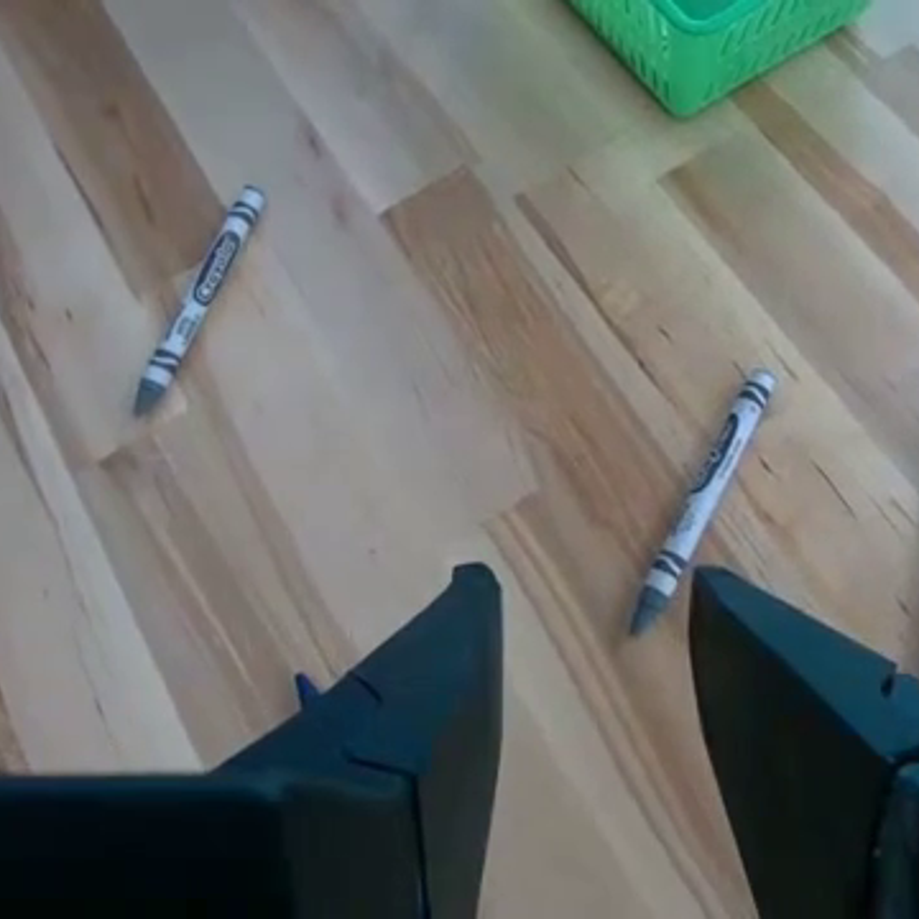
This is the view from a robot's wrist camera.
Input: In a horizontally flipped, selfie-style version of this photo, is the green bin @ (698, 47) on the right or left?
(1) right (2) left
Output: (2)
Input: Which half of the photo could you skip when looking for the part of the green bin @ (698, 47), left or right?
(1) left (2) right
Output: (1)
